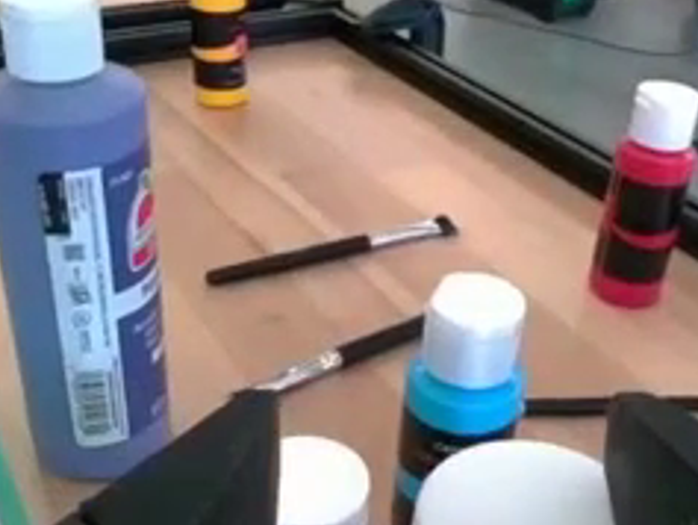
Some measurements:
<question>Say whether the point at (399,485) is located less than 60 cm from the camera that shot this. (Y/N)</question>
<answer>Y</answer>
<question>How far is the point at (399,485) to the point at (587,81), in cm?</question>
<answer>Around 295.2 cm, point to point.</answer>
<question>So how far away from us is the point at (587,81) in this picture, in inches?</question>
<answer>The depth is 120.8 in.</answer>
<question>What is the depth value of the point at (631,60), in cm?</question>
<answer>I'd estimate 325.2 cm.</answer>
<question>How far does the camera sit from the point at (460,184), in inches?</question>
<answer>The point at (460,184) sits about 21.1 in away.</answer>
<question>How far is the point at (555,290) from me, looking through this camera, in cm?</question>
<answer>Its depth is about 44.8 cm.</answer>
